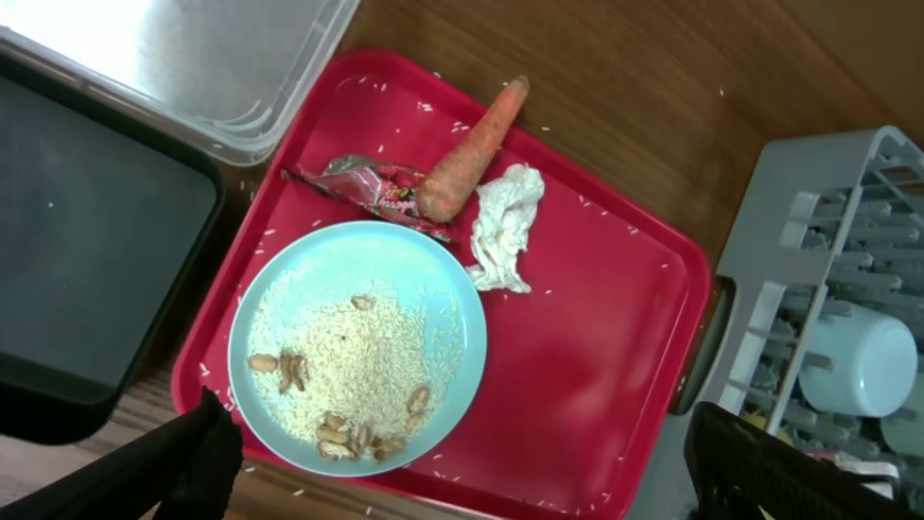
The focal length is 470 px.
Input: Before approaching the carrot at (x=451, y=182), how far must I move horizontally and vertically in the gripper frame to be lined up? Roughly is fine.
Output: Left 8 mm / down 25 mm
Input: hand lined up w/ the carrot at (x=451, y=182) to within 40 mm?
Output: Yep
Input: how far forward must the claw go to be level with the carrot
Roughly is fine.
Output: 256 mm
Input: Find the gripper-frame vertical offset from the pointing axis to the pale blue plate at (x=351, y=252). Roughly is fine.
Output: Down 72 mm
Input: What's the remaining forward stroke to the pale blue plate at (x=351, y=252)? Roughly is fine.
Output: 238 mm
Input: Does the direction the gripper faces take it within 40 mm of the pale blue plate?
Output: Nope
